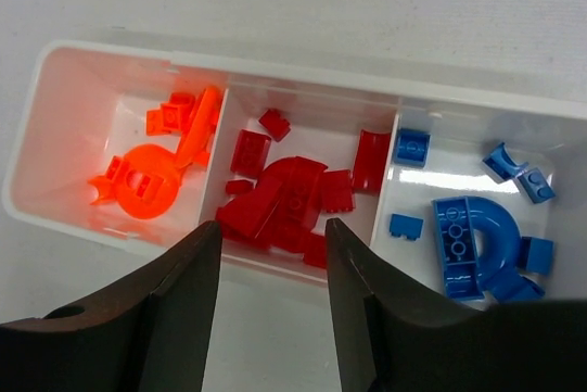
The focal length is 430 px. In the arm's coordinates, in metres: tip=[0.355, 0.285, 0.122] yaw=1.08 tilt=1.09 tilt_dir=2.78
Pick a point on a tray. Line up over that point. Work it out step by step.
Tray: at (296, 70)
Going straight down, the gripper lands at: (315, 238)
Gap right in the picture ≈ 0.003 m
Gap up in the picture ≈ 0.072 m
Picture right, in the arm's axes = (cos(yaw), sin(yaw)) = (cos(1.08), sin(1.08)) = (0.471, 0.882)
Picture up, in the arm's axes = (-sin(yaw), cos(yaw)) = (-0.882, 0.471)
Move = gap right × picture right + gap up × picture up = 0.003 × (0.471, 0.882) + 0.072 × (-0.882, 0.471) = (-0.062, 0.037) m
New position = tip + move = (0.355, 0.285) + (-0.062, 0.037) = (0.293, 0.322) m
Distance to move = √((-0.062)² + 0.037²) = 0.072 m
Lined up to begin with (within 0.02 m)? 0.072 ≥ 0.02, so no
